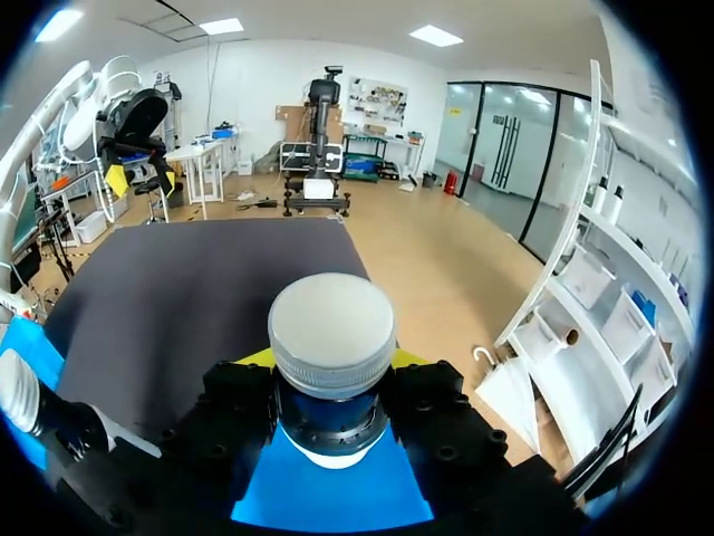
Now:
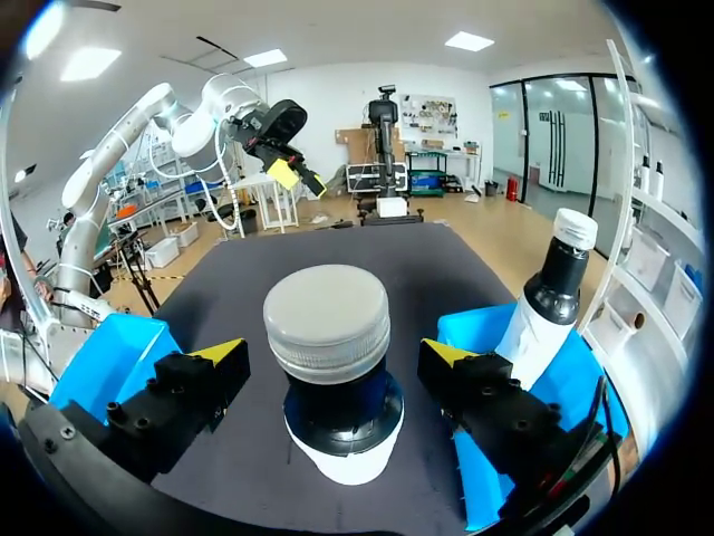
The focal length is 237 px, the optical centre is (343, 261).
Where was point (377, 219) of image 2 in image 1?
[302, 200]
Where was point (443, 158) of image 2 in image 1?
[383, 144]
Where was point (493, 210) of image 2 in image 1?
[427, 201]
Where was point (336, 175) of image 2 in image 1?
[270, 151]
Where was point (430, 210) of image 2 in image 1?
[359, 195]
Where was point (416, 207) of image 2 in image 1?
[345, 190]
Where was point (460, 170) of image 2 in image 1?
[399, 158]
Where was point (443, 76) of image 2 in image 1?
[401, 65]
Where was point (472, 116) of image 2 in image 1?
[422, 108]
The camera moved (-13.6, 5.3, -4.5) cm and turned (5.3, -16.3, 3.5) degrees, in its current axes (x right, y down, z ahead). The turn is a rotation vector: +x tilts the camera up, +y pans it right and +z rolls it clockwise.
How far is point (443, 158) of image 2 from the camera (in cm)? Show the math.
Match in image 1: (383, 144)
Lens distortion: too large to triangulate
Depth by eye ≈ 374.8 cm
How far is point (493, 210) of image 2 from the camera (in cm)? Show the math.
Match in image 1: (427, 201)
Lens distortion: too large to triangulate
Depth by eye ≈ 300.1 cm
